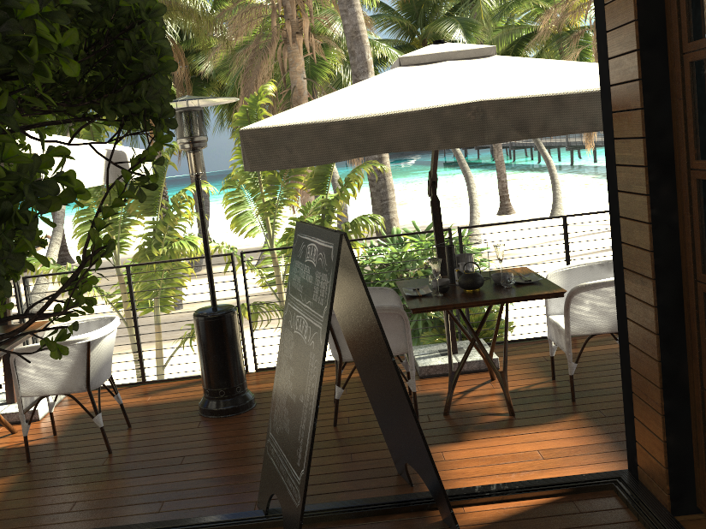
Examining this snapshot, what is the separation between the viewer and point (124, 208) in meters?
11.3

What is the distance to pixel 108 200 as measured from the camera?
11.1 metres

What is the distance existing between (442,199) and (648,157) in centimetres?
4737

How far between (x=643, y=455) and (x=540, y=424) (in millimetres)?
987

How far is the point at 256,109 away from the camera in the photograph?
12.1 m

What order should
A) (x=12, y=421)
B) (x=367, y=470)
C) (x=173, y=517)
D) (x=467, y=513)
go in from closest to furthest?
(x=467, y=513) < (x=173, y=517) < (x=367, y=470) < (x=12, y=421)

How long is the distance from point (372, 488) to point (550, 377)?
190 centimetres

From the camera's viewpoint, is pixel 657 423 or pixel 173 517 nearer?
pixel 657 423

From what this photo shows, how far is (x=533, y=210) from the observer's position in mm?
37618

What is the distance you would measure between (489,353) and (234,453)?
5.93 feet

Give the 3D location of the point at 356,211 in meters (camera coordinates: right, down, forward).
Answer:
(0.21, -3.43, 48.41)

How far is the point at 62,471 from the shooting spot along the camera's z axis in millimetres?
4556

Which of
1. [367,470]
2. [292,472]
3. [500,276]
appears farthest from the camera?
[500,276]

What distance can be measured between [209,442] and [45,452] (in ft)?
3.60

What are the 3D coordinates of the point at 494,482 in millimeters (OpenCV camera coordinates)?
(700, 1079, 3841)

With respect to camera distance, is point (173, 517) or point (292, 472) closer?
point (292, 472)

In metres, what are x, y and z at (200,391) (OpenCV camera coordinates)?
(-1.17, 0.97, 5.83)

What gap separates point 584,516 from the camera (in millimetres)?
3429

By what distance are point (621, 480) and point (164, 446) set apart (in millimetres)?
2690

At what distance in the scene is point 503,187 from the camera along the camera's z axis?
33.7 metres

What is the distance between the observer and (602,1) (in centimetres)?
333

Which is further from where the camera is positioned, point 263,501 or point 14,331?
point 263,501

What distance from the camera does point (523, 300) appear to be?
450cm
